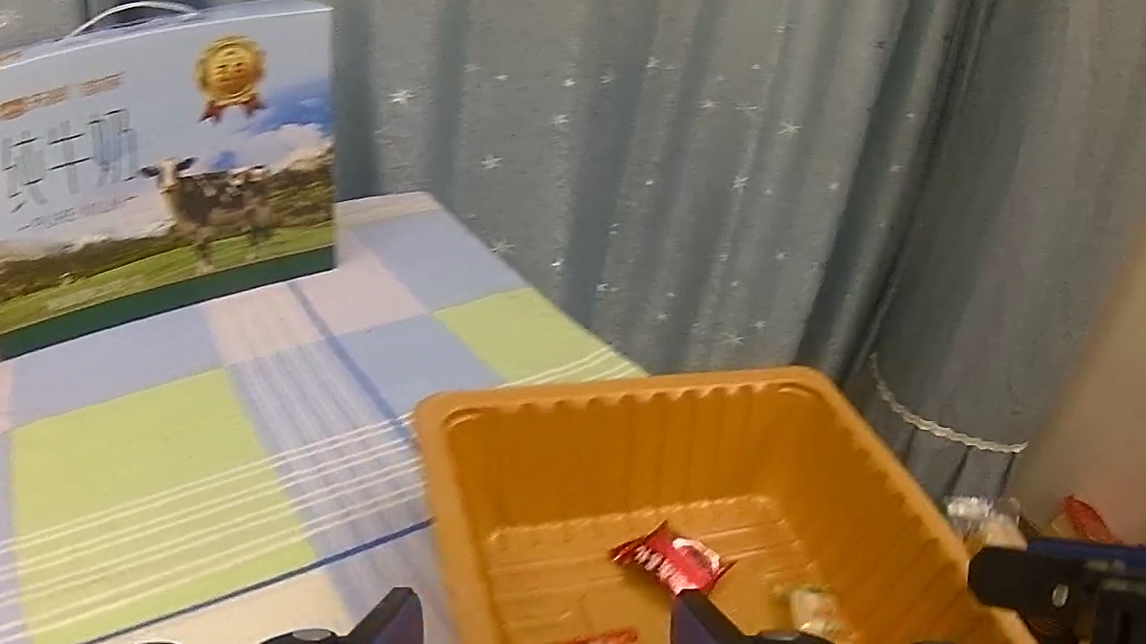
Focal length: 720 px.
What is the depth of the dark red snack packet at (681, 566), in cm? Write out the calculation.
Real size ≈ 4.3 cm
Edge pixels: (634, 539), (715, 587)
Size in pixels = √((715 - 634)² + (587 - 539)²) = 94 px
Distance from the camera = focal length · real size / size in pixels = 720 · 4.3 / 94 = 32.9 cm
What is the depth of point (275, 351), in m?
0.430
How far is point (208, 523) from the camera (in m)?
0.317
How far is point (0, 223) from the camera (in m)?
0.345
